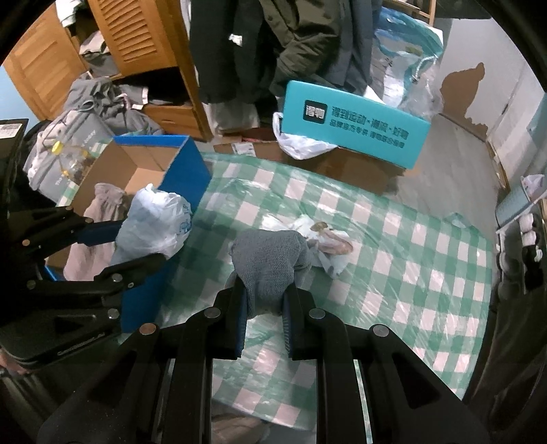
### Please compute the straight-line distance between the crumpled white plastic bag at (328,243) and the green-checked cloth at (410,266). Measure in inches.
6.3 inches

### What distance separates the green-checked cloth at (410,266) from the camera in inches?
11.3 inches

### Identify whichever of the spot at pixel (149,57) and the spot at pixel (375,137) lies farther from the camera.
the spot at pixel (149,57)

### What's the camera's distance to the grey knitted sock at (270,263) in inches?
4.2 inches

